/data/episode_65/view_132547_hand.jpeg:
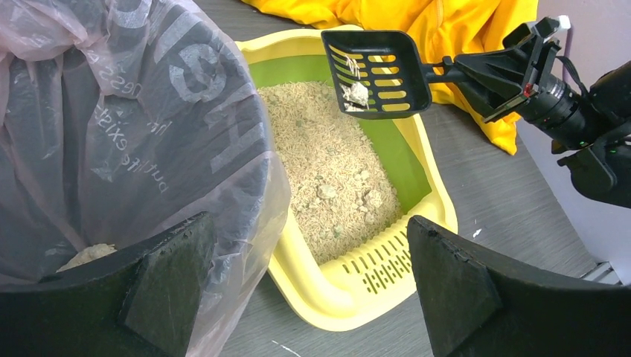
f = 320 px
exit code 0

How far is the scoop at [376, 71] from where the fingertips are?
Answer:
26.0 cm
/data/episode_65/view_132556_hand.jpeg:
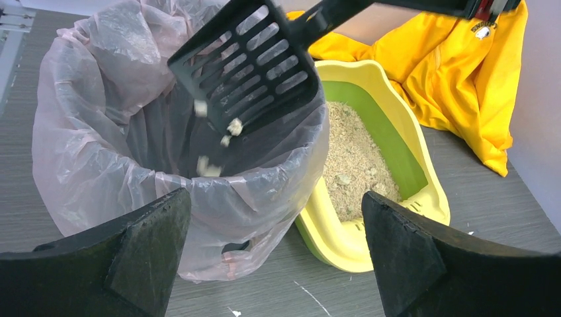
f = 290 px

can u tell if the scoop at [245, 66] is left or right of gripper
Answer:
left
